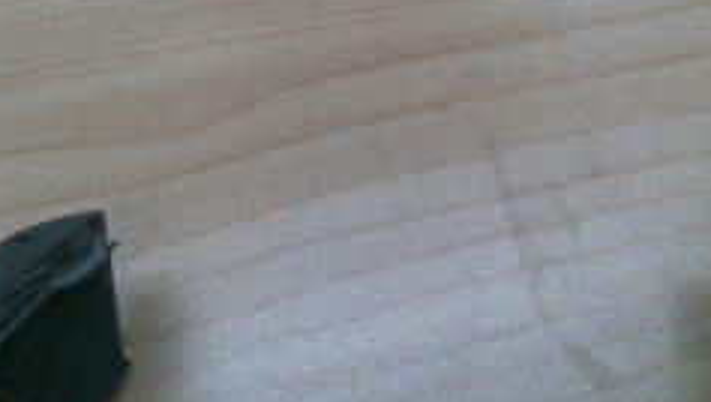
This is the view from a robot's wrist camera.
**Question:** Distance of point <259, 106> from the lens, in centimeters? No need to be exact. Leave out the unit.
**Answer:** 12

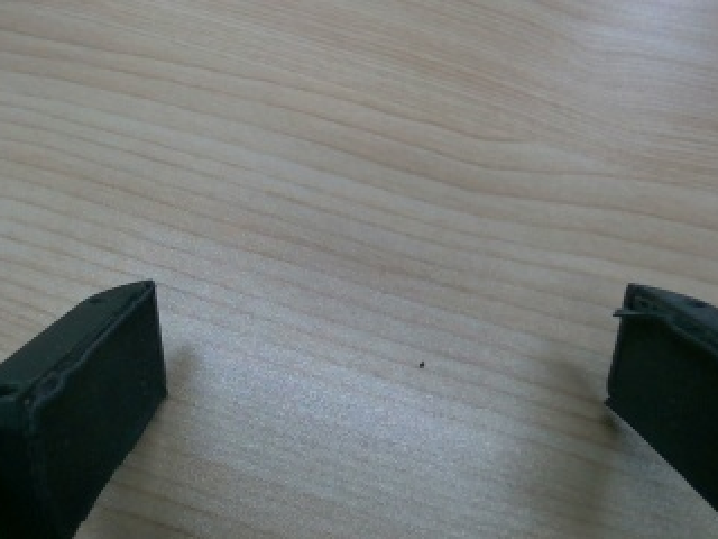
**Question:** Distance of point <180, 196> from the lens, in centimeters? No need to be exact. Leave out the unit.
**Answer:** 12

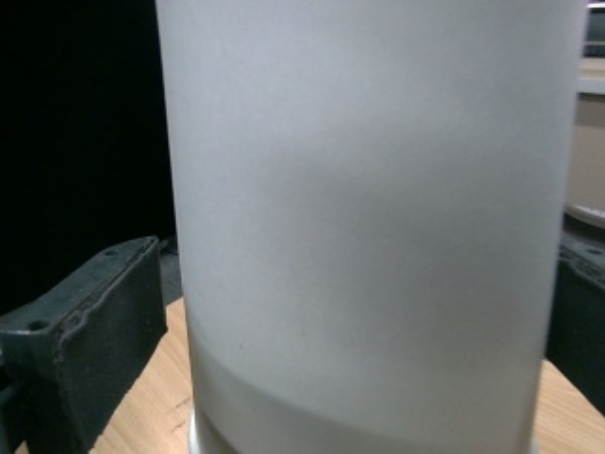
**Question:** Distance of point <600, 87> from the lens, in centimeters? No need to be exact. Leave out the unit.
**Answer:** 112

